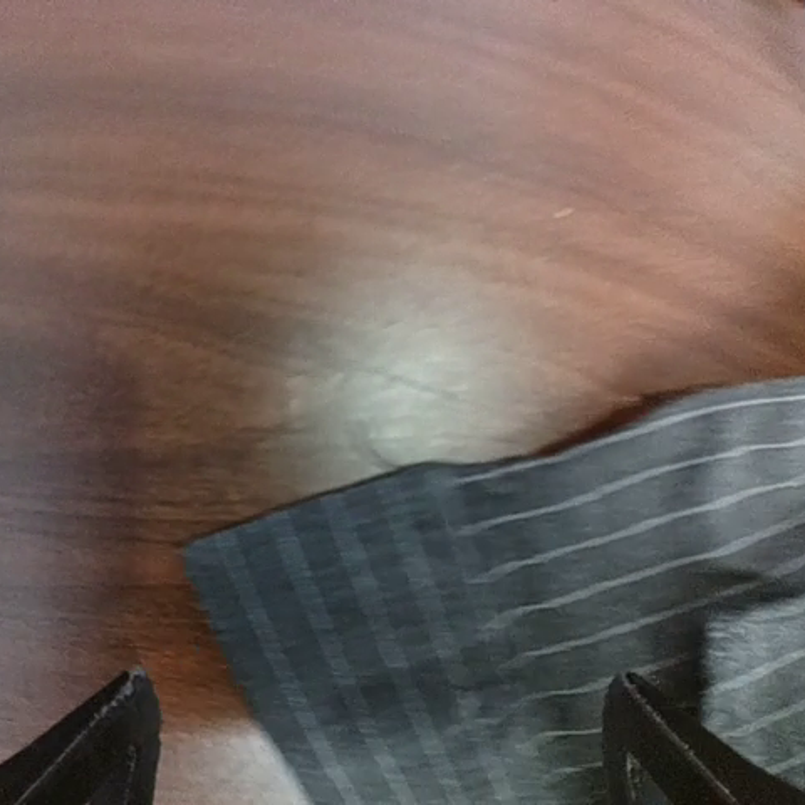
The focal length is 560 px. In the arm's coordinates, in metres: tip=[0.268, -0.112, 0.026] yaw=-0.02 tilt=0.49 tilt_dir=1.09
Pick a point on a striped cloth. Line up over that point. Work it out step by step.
Striped cloth: at (425, 624)
Going straight down, the gripper lands at: (360, 673)
Error right in the picture ≈ 0.014 m
Error up in the picture ≈ 0.010 m
Picture right, in the arm's axes = (cos(yaw), sin(yaw)) = (cos(-0.02), sin(-0.02)) = (1.000, -0.020)
Picture up, in the arm's axes = (-sin(yaw), cos(yaw)) = (0.020, 1.000)
Move = error right * picture right + error up * picture up = 0.014 * (1.000, -0.020) + 0.010 * (0.020, 1.000) = (0.014, 0.010) m
Target = tip + move = (0.268, -0.112) + (0.014, 0.010) = (0.282, -0.102) m
Distance to move = sqrt(0.014^2 + 0.010^2) = 0.017 m
Lined up already (within 0.02 m)? 0.017 < 0.02, so yes
